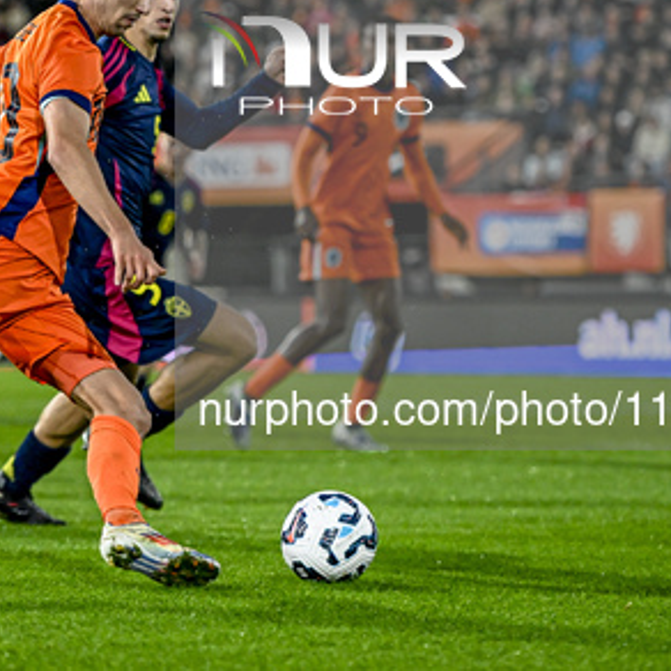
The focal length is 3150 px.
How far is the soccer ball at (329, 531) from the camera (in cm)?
964.8
